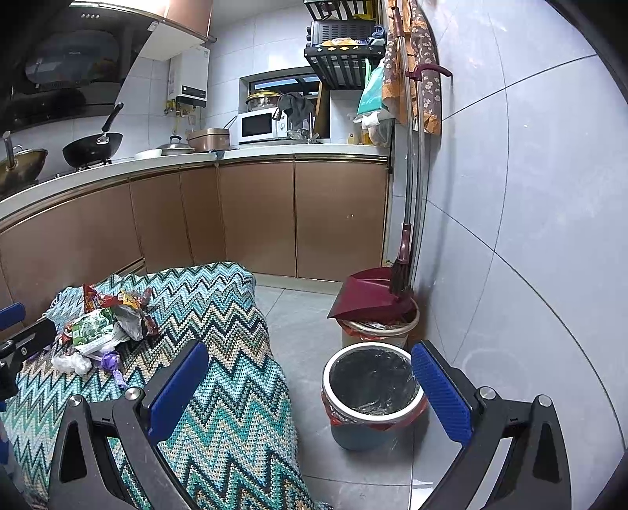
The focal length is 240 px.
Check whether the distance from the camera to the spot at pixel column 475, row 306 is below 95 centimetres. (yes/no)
Yes
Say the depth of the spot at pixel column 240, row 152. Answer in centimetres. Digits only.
112.1
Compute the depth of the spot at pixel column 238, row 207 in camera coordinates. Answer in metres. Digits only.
1.270
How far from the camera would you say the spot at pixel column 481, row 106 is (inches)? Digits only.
12.3
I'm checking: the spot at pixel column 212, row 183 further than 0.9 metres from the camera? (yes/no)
Yes
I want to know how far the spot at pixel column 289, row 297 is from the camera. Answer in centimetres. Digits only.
135.2
